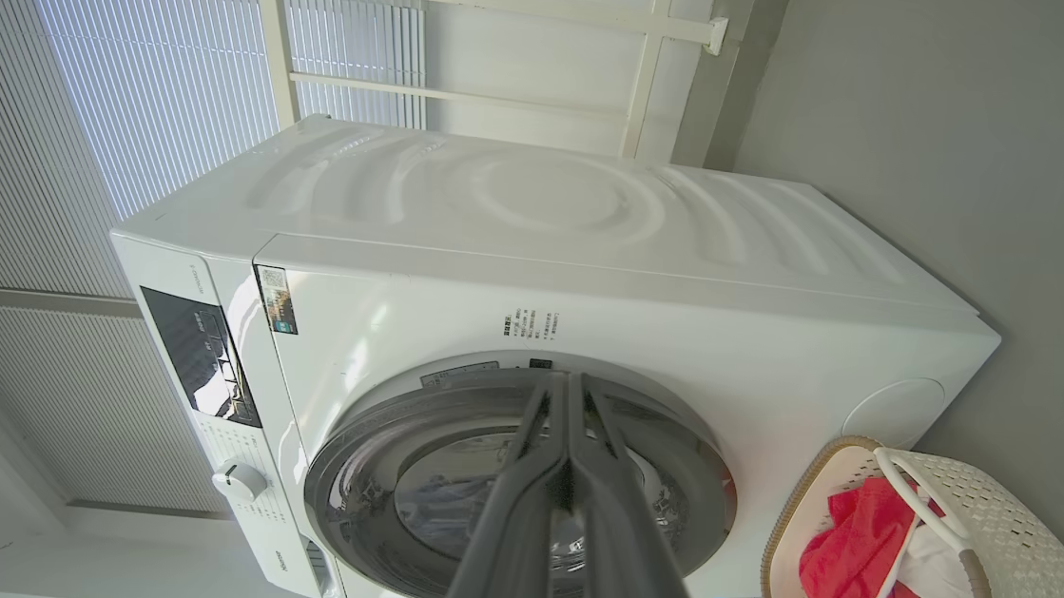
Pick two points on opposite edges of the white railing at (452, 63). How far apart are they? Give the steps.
Physical size: about 88.4 cm
Edge pixels: (268, 63), (656, 63)
Apparent size = 656 - 268 = 388 px
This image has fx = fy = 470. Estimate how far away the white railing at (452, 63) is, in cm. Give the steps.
Distance = focal length * physical size / apparent size = 470 * 88.4 / 388 = 107.1 cm
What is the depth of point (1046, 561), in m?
0.33
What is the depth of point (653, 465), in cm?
45.9
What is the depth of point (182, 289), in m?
0.41
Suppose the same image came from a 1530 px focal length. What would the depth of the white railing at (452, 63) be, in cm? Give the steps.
Distance = focal length * physical size / apparent size = 1530 * 88.4 / 388 = 348.6 cm
